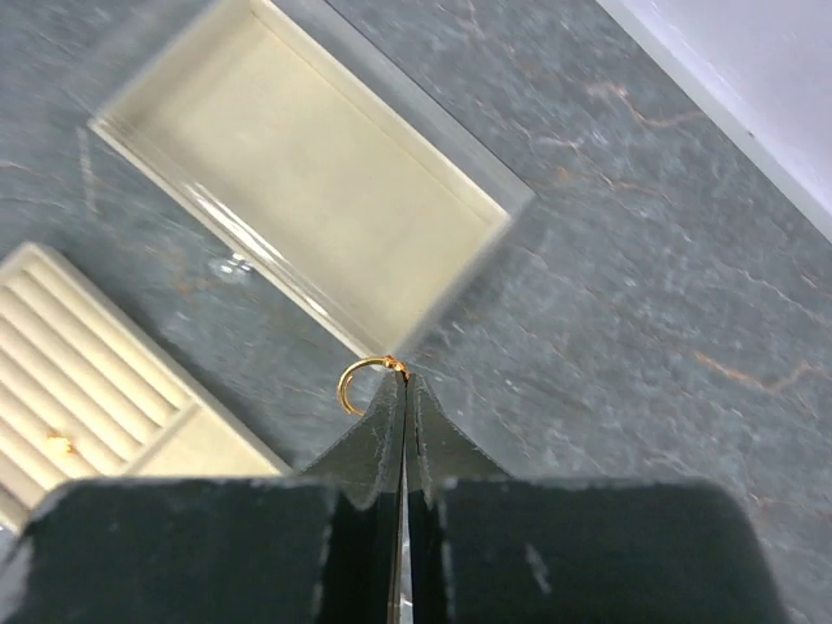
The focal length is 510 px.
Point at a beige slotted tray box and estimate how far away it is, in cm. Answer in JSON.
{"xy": [87, 384], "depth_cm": 33.7}
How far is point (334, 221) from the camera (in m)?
0.340
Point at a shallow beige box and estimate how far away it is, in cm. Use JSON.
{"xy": [243, 120], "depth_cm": 33.6}
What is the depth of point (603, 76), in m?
0.424
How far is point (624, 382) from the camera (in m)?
0.409
